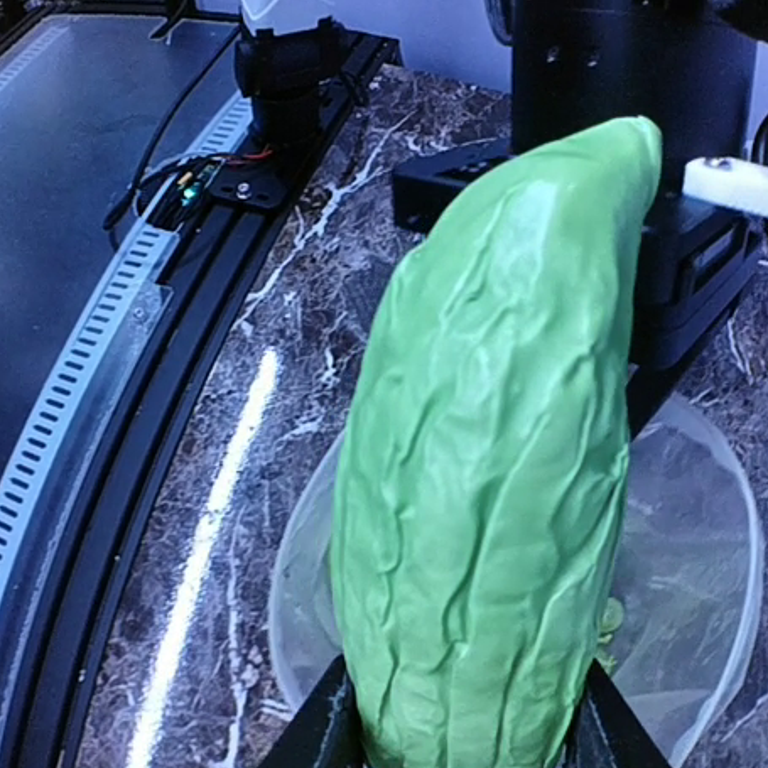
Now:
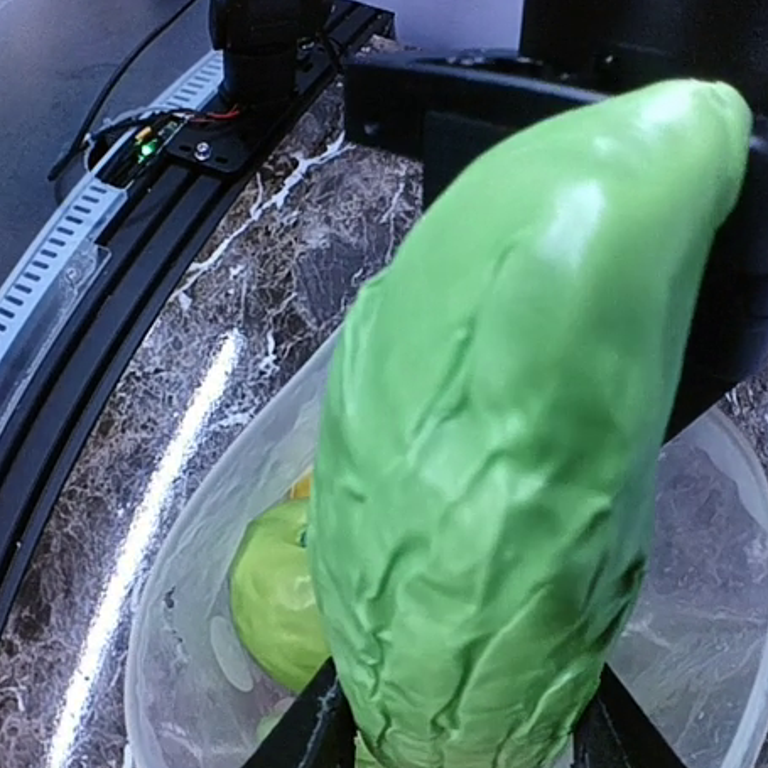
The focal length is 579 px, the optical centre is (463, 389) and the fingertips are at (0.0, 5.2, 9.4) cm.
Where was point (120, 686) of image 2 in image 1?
[223, 671]
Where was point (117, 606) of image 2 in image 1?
[213, 601]
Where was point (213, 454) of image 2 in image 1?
[290, 460]
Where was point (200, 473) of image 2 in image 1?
[281, 477]
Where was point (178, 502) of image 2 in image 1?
[261, 504]
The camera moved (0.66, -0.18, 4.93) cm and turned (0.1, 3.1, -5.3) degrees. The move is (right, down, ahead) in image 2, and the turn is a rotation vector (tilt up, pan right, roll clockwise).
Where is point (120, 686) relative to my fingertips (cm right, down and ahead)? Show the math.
In image 1: (223, 671)
Lens distortion: too large to triangulate
Estimated depth ≈ 24.8 cm
Right of the camera ≈ -18.7 cm
Down from the camera ≈ 16.2 cm
Offset = (right, down, depth) - fingertips = (-18.7, 16.2, 24.8) - (0.0, 5.2, 9.4) = (-18.7, 11.0, 15.4) cm
Between the fingers? no
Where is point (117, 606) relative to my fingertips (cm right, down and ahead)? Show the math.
In image 1: (213, 601)
Lens distortion: too large to triangulate
Estimated depth ≈ 26.6 cm
Right of the camera ≈ -19.2 cm
Down from the camera ≈ 12.1 cm
Offset = (right, down, depth) - fingertips = (-19.2, 12.1, 26.6) - (0.0, 5.2, 9.4) = (-19.2, 6.9, 17.2) cm
Between the fingers? no
